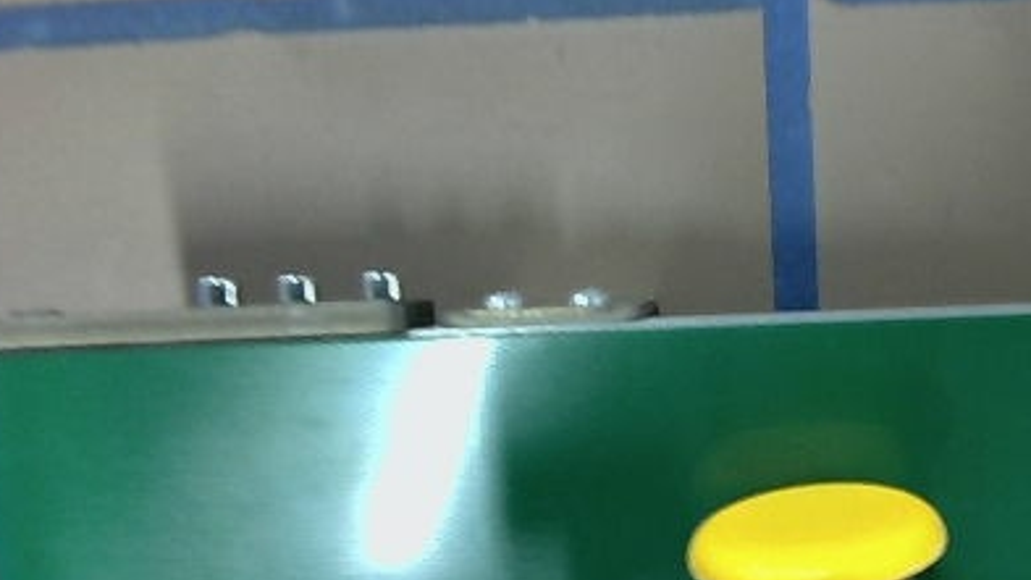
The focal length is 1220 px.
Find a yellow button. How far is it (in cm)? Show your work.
Pixel: (827, 549)
Opposite edges: (688, 557), (944, 543)
Size in pixels = sqrt((944 - 688)^2 + (557 - 543)^2) = 256 px
Real size: about 4.2 cm
Distance = focal length * real size / size in pixels = 1220 * 4.2 / 256 = 20.0 cm
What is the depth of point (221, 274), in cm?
27.5
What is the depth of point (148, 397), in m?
0.208
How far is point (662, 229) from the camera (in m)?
0.272
